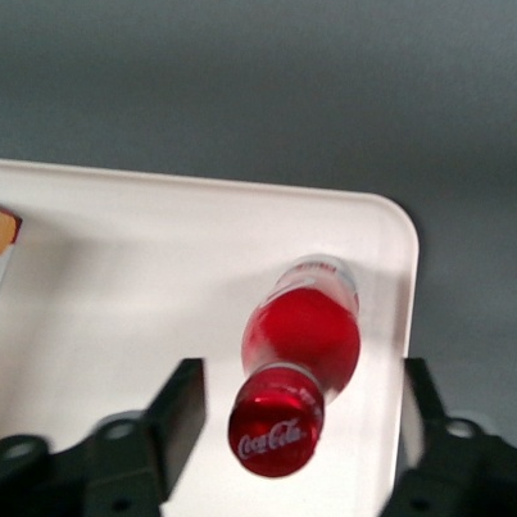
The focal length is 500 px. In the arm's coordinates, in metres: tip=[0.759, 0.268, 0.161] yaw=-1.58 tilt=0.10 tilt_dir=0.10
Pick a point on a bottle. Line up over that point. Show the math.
Bottle: pixel (298, 350)
Going straight down, the gripper lands at: (296, 379)
Gap right in the image ≈ -0.001 m
Gap up in the image ≈ 0.002 m
Image right, in the arm's axes = (cos(yaw), sin(yaw)) = (cos(-1.58), sin(-1.58)) = (-0.009, -1.000)
Image up, in the arm's axes = (-sin(yaw), cos(yaw)) = (1.000, -0.009)
Move = gap right × image right + gap up × image up = -0.001 × (-0.009, -1.000) + 0.002 × (1.000, -0.009) = (0.002, 0.001) m
Goal = tip + move = (0.759, 0.268) + (0.002, 0.001) = (0.761, 0.269) m
Length of the move = √(0.002² + 0.001²) = 0.002 m
Lined up already (within 0.02 m)? 0.002 < 0.02, so yes
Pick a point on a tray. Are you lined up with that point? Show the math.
Tray: pixel (143, 272)
Going straight down, the gripper lands at: (296, 379)
Gap right in the image ≈ -0.112 m
Gap up in the image ≈ 0.011 m
Image right, in the arm's axes = (cos(yaw), sin(yaw)) = (cos(-1.58), sin(-1.58)) = (-0.009, -1.000)
Image up, in the arm's axes = (-sin(yaw), cos(yaw)) = (1.000, -0.009)
Move = gap right × image right + gap up × image up = -0.112 × (-0.009, -1.000) + 0.011 × (1.000, -0.009) = (0.012, 0.112) m
Goal = tip + move = (0.759, 0.268) + (0.012, 0.112) = (0.771, 0.380) m
Length of the move = √(0.012² + 0.112²) = 0.113 m
Lined up (within 0.02 m)? 0.113 ≥ 0.02, so no
